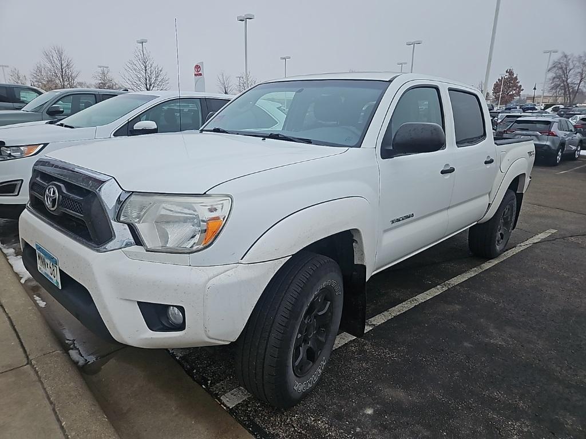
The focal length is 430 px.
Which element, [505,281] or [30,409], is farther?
[505,281]

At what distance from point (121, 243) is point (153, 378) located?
1.13 meters

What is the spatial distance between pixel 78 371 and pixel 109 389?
0.80ft

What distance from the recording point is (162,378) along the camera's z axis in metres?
2.62

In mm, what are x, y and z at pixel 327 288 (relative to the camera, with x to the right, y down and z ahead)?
(190, 387, 2373)

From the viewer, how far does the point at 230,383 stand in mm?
2570

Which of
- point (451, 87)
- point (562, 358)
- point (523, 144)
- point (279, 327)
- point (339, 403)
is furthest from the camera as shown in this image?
point (523, 144)

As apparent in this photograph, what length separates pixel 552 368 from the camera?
286 centimetres

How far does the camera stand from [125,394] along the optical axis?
2.46 m

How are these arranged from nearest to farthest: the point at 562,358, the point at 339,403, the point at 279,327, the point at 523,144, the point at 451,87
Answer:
the point at 279,327
the point at 339,403
the point at 562,358
the point at 451,87
the point at 523,144

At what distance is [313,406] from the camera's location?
2.42m

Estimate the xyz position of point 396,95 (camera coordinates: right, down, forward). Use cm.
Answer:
(72, -87, 297)

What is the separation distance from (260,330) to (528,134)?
15.1 meters

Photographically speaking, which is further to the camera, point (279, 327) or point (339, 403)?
point (339, 403)

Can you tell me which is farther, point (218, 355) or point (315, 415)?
point (218, 355)

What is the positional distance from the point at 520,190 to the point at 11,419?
516 centimetres

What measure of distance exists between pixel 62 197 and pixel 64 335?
1363 millimetres

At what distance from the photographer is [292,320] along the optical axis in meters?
2.08

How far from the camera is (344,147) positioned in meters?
2.64

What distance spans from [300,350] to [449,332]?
1.50 m

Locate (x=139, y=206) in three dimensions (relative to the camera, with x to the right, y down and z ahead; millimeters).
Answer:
(-680, -60, 1893)

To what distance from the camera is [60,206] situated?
7.20 feet

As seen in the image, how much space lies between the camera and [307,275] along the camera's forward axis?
2.17 meters
